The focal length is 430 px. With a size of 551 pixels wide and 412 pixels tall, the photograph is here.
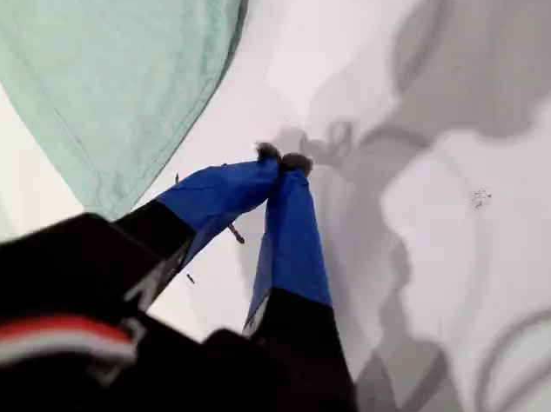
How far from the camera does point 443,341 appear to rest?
175 millimetres

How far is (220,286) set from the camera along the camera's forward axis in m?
0.236

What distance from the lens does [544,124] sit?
14.3 centimetres

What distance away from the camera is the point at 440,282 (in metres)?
0.171

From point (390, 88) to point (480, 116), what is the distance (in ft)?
0.110

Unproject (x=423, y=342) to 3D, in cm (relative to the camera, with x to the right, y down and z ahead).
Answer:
(6.2, 5.7, 18.0)

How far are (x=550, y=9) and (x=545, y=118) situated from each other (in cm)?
3.4

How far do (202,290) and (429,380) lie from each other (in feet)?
0.414

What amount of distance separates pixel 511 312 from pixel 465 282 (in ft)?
0.061

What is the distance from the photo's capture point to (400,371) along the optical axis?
187 millimetres

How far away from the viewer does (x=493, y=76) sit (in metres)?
0.147

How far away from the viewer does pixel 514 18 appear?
0.462 feet

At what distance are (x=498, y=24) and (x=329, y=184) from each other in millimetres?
83

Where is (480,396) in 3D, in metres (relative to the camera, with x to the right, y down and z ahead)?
(0.082, 0.076, 0.172)

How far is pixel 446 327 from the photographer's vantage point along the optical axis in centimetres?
17.4

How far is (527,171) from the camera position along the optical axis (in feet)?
0.487

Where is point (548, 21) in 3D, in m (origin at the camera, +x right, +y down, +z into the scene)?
(0.087, -0.059, 0.137)

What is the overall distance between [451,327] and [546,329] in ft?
0.106
